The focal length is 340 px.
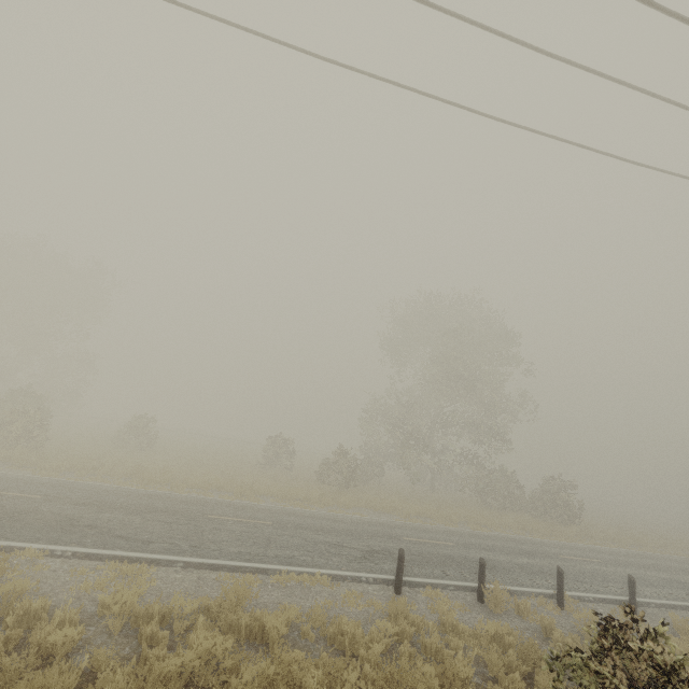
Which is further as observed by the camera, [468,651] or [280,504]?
[280,504]

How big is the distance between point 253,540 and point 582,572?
41.1 feet

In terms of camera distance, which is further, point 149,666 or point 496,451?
point 496,451

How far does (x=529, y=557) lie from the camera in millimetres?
13992

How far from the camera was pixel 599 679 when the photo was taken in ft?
14.6

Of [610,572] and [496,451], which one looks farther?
[496,451]

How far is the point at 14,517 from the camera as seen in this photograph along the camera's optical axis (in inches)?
360

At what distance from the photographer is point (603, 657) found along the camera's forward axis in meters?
4.79

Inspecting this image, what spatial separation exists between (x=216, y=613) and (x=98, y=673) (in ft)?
6.25

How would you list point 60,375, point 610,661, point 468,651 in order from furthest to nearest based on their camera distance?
point 60,375
point 468,651
point 610,661

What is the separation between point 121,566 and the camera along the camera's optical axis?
25.4 feet

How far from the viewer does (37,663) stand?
4.83 meters

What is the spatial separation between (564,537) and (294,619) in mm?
21430

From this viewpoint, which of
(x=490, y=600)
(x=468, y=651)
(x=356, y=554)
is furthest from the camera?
(x=356, y=554)

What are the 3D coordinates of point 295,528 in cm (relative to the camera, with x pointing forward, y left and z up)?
(1244, 177, -663)

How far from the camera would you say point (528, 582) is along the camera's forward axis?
1109 centimetres

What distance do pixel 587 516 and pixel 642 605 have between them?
27.7m

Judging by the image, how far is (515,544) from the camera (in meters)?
16.0
